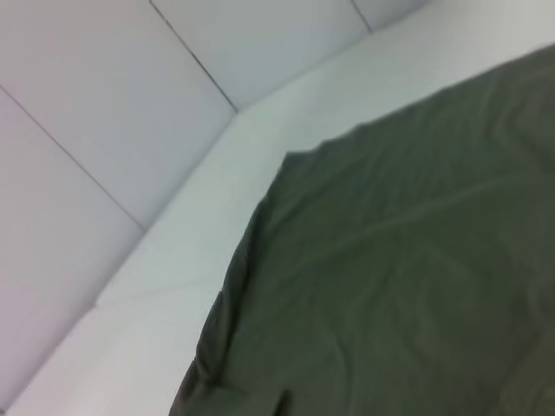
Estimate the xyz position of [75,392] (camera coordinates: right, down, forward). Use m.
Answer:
(-0.265, 0.232, 0.678)

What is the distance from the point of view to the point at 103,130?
3.339 feet

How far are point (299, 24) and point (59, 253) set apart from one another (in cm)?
61.1

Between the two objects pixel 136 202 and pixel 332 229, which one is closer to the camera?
pixel 332 229

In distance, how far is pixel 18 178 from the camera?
895mm

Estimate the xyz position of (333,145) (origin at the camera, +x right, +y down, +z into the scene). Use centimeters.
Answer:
(6.7, -8.7, 69.8)

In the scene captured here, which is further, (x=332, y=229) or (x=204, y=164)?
(x=204, y=164)

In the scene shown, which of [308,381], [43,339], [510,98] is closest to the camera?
[308,381]

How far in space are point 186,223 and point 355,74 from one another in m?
0.378

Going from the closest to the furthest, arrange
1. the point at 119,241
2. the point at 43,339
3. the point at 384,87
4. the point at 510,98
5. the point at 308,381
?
1. the point at 308,381
2. the point at 510,98
3. the point at 384,87
4. the point at 43,339
5. the point at 119,241

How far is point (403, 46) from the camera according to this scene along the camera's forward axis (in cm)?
82.3

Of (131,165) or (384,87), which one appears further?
(131,165)

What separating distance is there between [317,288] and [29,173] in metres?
0.646

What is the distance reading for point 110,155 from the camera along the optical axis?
1.016 meters

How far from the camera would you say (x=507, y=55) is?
58.6 cm

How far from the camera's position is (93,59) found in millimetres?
1029

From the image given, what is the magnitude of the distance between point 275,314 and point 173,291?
260 mm

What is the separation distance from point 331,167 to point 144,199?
519 millimetres

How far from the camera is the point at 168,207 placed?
1.047 metres

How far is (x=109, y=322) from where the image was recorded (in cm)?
78.5

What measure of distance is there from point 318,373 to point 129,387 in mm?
285

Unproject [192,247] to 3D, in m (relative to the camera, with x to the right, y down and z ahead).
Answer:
(-0.135, 0.056, 0.790)

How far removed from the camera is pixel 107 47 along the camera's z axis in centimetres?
105.2
